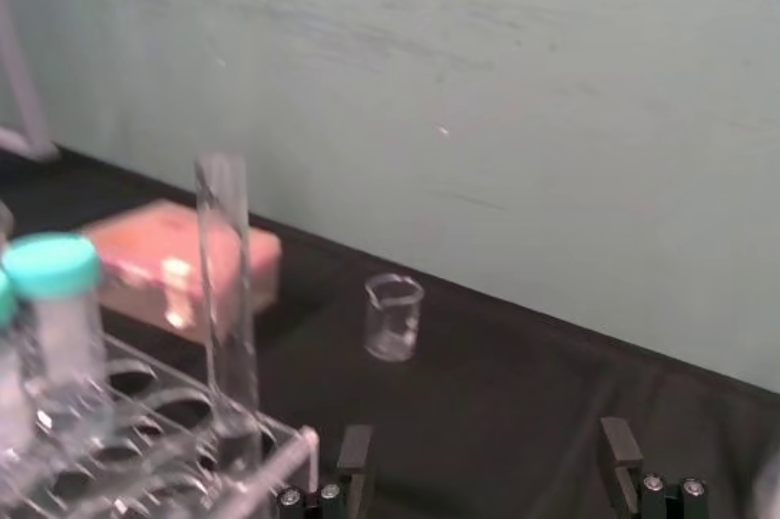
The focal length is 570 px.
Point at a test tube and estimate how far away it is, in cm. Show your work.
Position in the image: (224, 264)
Opposite edges: (205, 319), (251, 316)
Apparent size = √((251 − 205)² + (319 − 316)²) = 46 px
Real size ≈ 1.7 cm
Distance from the camera = focal length × real size / apparent size = 570 × 1.7 / 46 = 21.1 cm
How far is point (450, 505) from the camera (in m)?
0.305
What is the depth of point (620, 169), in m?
0.697
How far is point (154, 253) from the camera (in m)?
0.393
